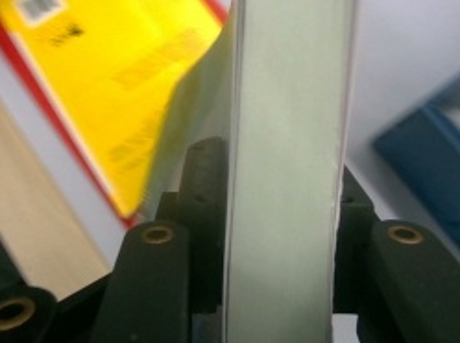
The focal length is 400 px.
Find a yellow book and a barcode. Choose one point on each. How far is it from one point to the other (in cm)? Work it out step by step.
Yellow book: at (104, 26), depth ≈ 32.5 cm
Barcode: at (39, 6), depth ≈ 33.2 cm
Gap in the image plane ≈ 5.9 cm
Depth gap = 33.2 − 32.5 = 0.7 cm
Total distance = √(gap in the image plane² + depth gap²) = √(5.9² + 0.7²) = 5.9 cm
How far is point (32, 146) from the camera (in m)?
0.332
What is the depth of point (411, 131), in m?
0.265
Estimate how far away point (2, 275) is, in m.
0.398
